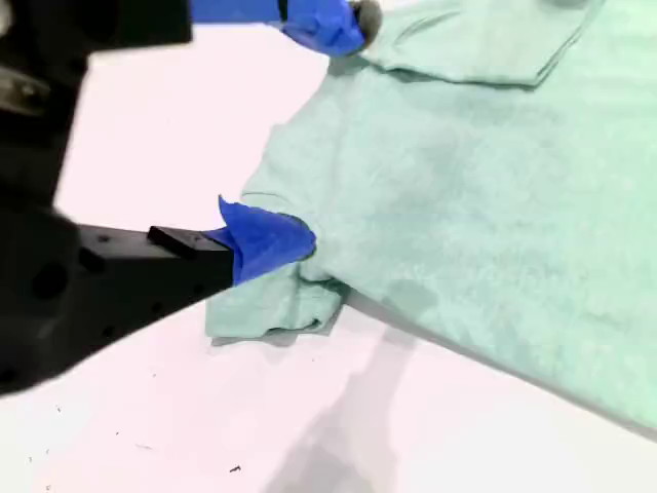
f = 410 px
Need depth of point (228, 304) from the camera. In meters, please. I'd say 0.221 meters.
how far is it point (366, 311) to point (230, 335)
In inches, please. approx 3.0 inches
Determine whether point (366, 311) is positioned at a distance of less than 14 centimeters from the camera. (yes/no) no
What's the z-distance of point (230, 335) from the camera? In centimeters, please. Its depth is about 21.7 centimeters.
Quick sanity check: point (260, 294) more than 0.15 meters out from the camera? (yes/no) yes
